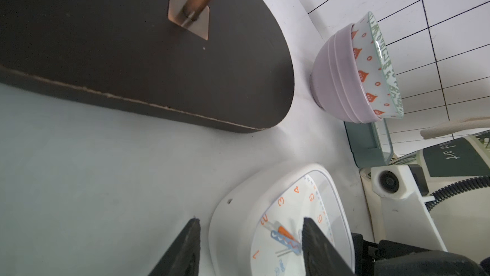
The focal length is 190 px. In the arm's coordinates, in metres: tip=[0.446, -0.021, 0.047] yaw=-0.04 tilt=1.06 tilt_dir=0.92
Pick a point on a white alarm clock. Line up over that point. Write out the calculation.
White alarm clock: pixel (248, 264)
Spot straight below the gripper: (244, 225)
Error right in the image ≈ -0.003 m
Error up in the image ≈ -0.015 m
Image right, in the arm's axes = (cos(yaw), sin(yaw)) = (cos(-0.04), sin(-0.04)) = (0.999, -0.040)
Image up, in the arm's axes = (-sin(yaw), cos(yaw)) = (0.040, 0.999)
Move = error right * image right + error up * image up = -0.003 * (0.999, -0.040) + (-0.015) * (0.040, 0.999) = (-0.004, -0.015) m
Goal = tip + move = (0.446, -0.021) + (-0.004, -0.015) = (0.442, -0.036) m
Distance to move = sqrt((-0.004)^2 + (-0.015)^2) = 0.016 m
Lined up already (within 0.02 m)? 0.016 < 0.02, so yes
